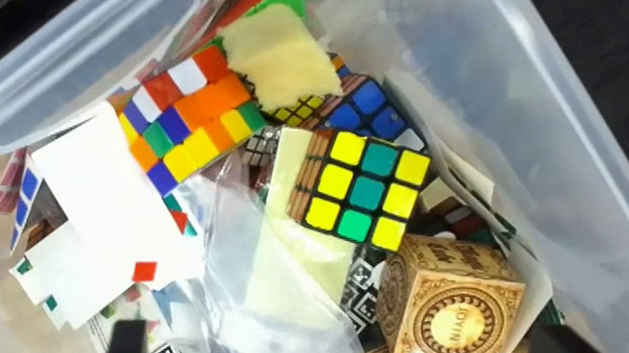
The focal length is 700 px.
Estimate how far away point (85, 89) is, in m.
0.27
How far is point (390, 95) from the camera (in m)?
0.42
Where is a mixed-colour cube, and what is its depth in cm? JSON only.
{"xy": [361, 176], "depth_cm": 37.2}
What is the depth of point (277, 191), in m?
0.43
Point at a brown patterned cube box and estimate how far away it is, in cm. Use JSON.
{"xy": [450, 295], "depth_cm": 37.7}
